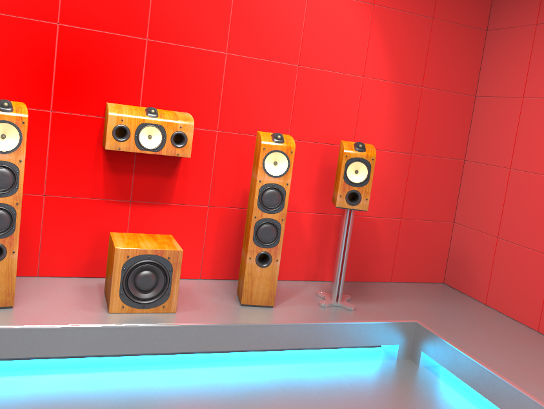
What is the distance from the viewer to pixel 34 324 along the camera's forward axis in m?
2.84

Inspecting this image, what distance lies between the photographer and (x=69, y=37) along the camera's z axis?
3324 mm

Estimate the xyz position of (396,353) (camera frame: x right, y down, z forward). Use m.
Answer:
(0.78, 0.93, 3.58)

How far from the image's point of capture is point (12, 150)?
112 inches

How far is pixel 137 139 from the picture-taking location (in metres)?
3.34

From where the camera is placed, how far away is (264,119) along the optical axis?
12.5 feet

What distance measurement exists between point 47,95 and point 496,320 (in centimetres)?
317

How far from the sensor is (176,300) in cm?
320

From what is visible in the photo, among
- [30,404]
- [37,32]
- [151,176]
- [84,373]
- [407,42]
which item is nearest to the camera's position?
[30,404]

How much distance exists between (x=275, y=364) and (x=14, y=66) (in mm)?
2243

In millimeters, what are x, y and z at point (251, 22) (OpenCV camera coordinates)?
(-129, -1172, 3661)

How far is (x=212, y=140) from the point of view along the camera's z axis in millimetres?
3725

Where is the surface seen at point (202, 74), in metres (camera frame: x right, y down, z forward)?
(-0.44, -0.82, 3.62)

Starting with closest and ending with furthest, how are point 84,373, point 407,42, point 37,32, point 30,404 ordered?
point 30,404
point 84,373
point 37,32
point 407,42

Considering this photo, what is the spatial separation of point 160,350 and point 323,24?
232cm

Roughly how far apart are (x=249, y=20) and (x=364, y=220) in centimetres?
165

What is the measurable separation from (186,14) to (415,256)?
246 centimetres

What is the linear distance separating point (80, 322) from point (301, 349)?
4.41 feet

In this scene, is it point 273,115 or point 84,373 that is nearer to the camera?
point 84,373

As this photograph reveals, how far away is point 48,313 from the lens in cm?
299

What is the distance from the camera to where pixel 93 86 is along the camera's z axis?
11.2ft

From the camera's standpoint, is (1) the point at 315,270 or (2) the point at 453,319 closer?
(2) the point at 453,319

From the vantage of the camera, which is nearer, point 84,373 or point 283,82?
point 84,373
